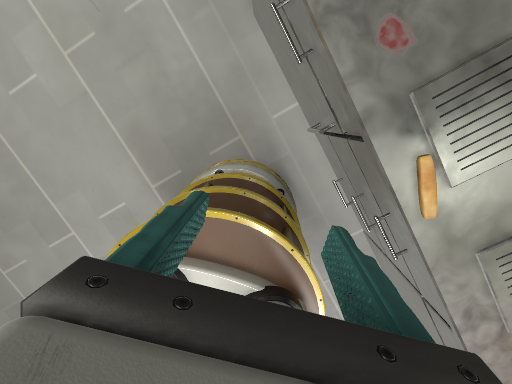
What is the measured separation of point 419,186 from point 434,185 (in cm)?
2.7

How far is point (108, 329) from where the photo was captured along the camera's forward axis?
54mm

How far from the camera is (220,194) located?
823 millimetres

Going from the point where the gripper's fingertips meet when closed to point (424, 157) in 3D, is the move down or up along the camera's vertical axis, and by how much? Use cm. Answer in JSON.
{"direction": "up", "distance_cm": 9.3}

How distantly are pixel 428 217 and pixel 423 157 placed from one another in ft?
0.433

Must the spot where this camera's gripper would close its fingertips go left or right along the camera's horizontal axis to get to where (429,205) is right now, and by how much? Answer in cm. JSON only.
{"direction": "right", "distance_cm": 36.1}

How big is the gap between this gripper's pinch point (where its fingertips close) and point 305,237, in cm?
142.8

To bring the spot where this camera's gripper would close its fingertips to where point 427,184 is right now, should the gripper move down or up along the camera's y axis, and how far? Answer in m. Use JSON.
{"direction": "up", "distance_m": 0.038}

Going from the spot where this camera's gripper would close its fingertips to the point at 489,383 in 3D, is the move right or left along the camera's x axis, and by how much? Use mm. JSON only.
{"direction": "right", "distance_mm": 48}

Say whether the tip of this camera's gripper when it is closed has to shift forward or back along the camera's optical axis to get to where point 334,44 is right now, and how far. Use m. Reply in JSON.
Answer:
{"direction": "forward", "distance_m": 0.340}

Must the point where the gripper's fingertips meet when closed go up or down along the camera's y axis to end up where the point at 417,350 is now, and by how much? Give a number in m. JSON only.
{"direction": "down", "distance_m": 0.018}

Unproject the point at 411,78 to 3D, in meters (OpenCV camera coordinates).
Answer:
(0.305, -0.223, 0.533)

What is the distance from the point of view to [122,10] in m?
1.316

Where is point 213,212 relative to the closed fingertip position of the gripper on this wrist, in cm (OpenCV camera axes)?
(-10.1, 2.3, 41.7)

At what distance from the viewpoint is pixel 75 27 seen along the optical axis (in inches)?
52.90

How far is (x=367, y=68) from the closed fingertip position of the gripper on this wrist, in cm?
48.5

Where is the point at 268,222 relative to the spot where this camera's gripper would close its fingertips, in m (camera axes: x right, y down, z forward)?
(0.031, 0.072, 0.655)

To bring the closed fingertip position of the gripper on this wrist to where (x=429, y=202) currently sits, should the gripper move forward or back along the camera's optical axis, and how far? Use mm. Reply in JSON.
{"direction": "forward", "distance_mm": 390}

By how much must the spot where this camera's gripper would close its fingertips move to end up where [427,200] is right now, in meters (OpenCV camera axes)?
(0.355, -0.004, 0.389)
